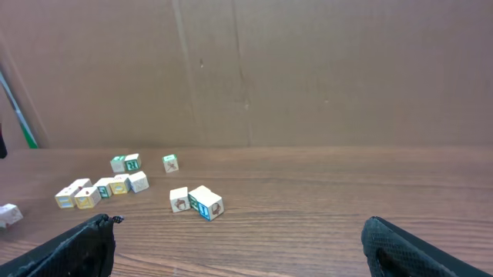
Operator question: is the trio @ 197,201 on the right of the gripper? no
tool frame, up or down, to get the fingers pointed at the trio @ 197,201 down
